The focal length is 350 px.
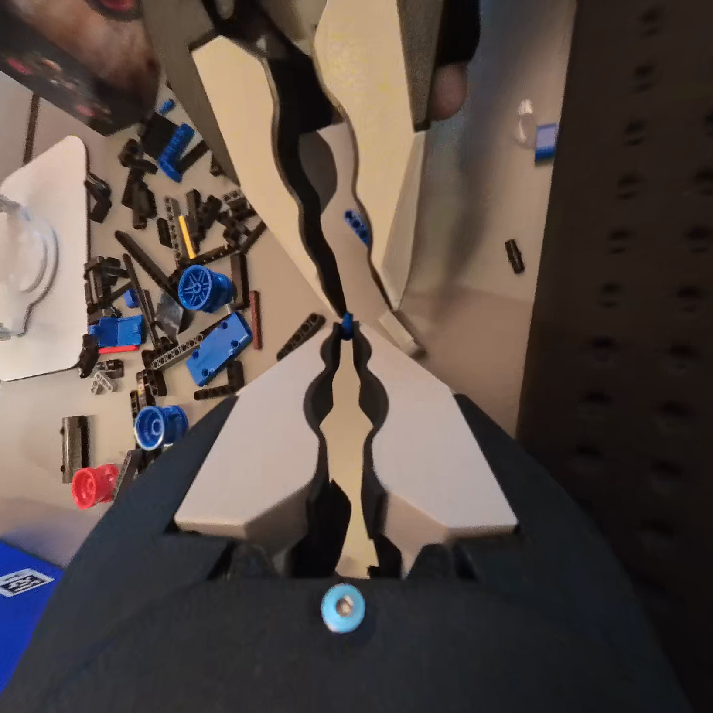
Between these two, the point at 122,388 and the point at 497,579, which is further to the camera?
the point at 122,388

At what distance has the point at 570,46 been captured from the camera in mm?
173

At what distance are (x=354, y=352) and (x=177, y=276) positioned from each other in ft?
0.64

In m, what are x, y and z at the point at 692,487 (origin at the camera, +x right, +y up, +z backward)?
(0.119, -0.047, -0.127)

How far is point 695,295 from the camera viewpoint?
5.18 inches

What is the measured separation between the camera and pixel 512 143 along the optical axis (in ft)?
0.59

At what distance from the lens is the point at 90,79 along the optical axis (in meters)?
0.26

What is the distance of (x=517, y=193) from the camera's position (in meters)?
0.18

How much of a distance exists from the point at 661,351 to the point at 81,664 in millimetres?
178

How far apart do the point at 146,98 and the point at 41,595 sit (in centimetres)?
39.4

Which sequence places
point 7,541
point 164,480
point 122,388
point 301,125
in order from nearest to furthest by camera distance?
1. point 164,480
2. point 301,125
3. point 122,388
4. point 7,541

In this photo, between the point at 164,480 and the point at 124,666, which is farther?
the point at 164,480

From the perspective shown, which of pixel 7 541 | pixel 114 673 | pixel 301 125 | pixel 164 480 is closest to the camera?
pixel 114 673

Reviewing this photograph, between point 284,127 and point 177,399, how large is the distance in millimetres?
208

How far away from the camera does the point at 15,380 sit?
34.8cm

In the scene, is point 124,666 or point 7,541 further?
point 7,541

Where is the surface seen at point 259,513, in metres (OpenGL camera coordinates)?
(-0.018, -0.029, -0.064)

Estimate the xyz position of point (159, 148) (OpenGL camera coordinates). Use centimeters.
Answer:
(-16.0, 16.8, -28.3)

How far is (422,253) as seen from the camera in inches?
7.63

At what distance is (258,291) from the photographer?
0.24 metres

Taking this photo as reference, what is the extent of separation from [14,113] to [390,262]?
535 mm

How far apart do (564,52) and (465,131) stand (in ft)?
0.17

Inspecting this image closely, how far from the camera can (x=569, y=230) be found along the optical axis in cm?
15.3
